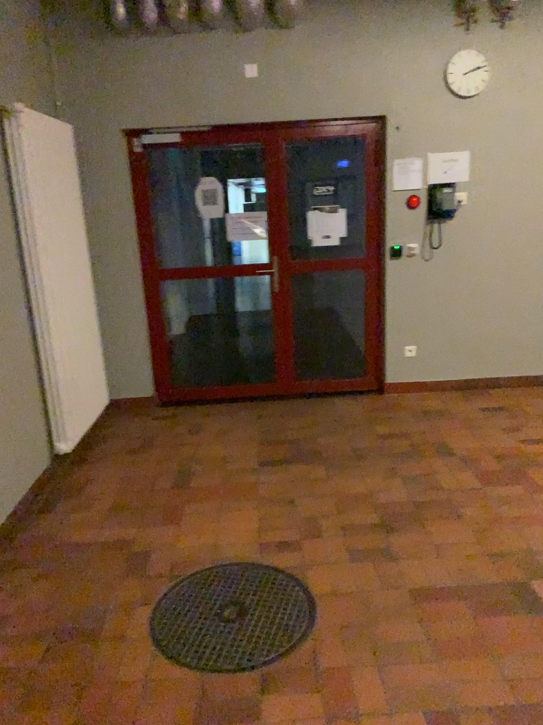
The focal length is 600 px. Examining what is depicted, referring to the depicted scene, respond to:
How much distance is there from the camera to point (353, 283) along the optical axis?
4895 mm

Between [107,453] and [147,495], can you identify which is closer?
[147,495]

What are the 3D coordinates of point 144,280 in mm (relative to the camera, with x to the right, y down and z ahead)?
(-980, -576, 4676)

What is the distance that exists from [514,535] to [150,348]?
9.97ft

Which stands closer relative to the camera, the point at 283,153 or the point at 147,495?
the point at 147,495

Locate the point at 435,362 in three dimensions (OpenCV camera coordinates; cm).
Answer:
(133, 6, 484)

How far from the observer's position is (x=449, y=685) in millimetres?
1982

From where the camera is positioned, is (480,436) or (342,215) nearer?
(480,436)

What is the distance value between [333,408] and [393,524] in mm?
1743

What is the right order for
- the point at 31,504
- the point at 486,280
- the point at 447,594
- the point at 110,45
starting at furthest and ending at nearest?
the point at 486,280 → the point at 110,45 → the point at 31,504 → the point at 447,594

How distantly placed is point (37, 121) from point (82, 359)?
1524 mm

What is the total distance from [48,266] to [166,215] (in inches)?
50.6

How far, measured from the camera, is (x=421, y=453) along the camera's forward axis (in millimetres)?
3752

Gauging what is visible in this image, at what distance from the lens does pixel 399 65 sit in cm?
425

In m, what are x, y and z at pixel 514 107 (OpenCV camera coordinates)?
(1.76, -1.78, 4.34)

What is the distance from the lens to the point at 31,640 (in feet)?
7.48

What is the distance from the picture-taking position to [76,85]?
165 inches

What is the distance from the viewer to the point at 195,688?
203cm

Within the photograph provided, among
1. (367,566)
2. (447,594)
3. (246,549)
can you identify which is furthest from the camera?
(246,549)

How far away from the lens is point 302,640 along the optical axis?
7.29ft

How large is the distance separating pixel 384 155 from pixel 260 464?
2431 mm

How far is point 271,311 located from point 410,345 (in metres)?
1.14

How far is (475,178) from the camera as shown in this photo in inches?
177
